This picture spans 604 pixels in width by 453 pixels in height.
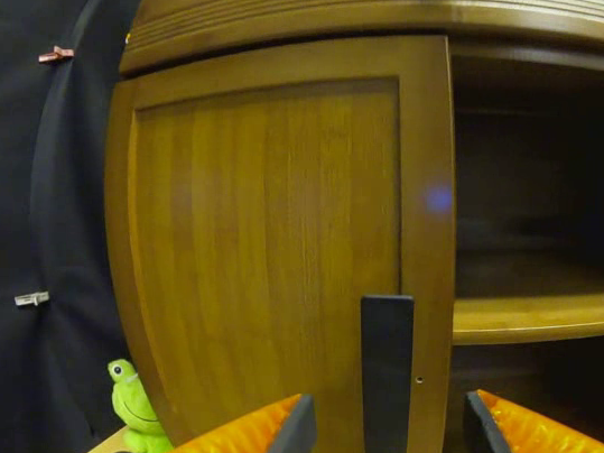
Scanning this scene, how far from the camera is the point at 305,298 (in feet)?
0.77

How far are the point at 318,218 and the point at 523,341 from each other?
0.562ft

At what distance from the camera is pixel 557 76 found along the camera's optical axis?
0.706 ft

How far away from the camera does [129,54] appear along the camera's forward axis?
0.859ft

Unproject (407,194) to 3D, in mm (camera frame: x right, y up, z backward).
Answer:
(61, 22, -202)

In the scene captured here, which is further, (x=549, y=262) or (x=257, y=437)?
(x=549, y=262)

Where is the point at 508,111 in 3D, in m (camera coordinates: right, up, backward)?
(0.304, 0.205, -0.454)

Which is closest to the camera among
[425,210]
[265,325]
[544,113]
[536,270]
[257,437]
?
[257,437]

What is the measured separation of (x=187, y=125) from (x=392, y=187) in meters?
0.16

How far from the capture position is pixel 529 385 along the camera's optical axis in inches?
18.60

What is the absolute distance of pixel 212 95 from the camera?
0.775 feet

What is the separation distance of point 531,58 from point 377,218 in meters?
0.17

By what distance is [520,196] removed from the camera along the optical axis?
0.47 meters

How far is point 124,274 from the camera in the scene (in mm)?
275

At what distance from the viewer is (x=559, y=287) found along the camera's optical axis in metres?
0.27

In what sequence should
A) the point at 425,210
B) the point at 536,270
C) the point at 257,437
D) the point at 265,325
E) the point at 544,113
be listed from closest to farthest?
the point at 257,437, the point at 425,210, the point at 265,325, the point at 536,270, the point at 544,113

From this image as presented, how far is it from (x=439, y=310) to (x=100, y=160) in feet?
2.78

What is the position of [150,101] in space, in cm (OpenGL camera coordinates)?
(-12.6, 10.9, -25.2)

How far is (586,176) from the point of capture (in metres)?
0.42

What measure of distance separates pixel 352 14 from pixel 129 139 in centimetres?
19.8

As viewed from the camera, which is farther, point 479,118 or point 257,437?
point 479,118

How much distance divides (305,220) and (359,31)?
0.15 metres

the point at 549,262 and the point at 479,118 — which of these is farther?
the point at 479,118
